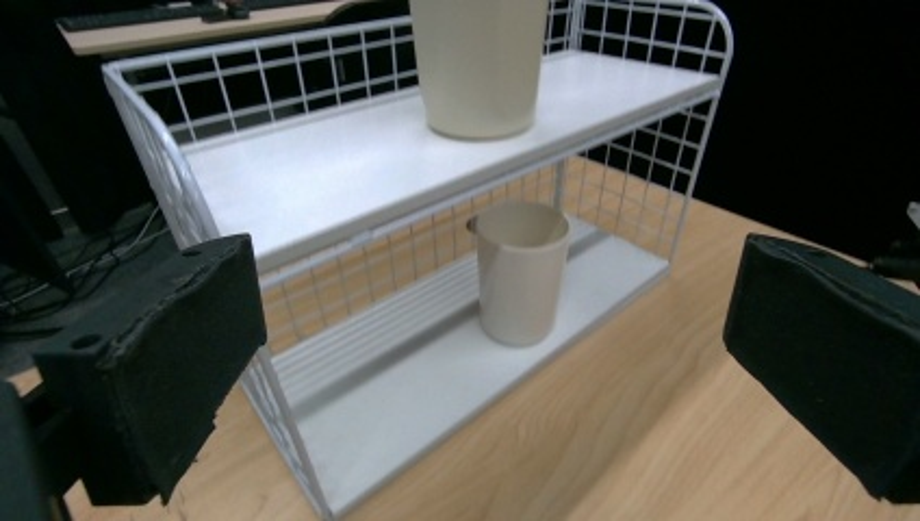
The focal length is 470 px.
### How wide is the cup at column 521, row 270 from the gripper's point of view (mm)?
About 62 millimetres across.

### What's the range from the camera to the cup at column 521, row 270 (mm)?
About 341 millimetres from the camera.

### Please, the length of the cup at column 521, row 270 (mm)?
I'd put the cup at column 521, row 270 at 119 millimetres.

